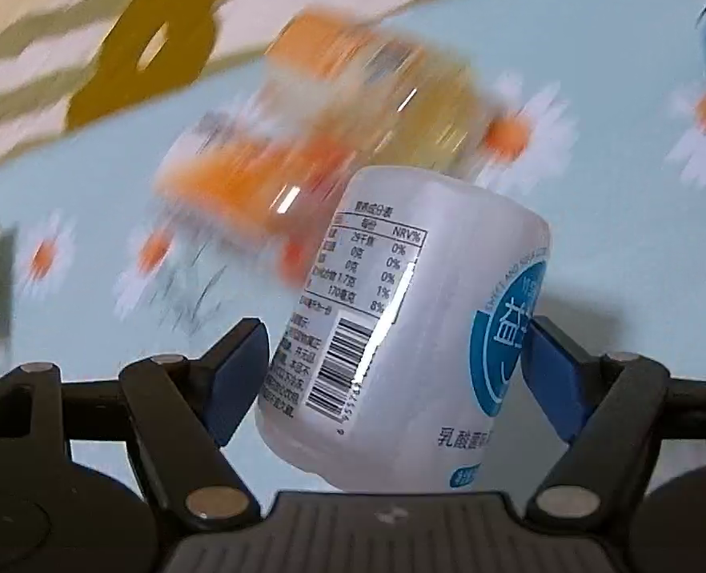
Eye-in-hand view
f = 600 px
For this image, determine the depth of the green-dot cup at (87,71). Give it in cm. not visible
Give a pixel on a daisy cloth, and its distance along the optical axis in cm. (621,194), 21.9 centimeters
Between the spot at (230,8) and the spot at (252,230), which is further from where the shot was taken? spot at (230,8)
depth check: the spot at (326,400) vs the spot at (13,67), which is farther spot at (13,67)
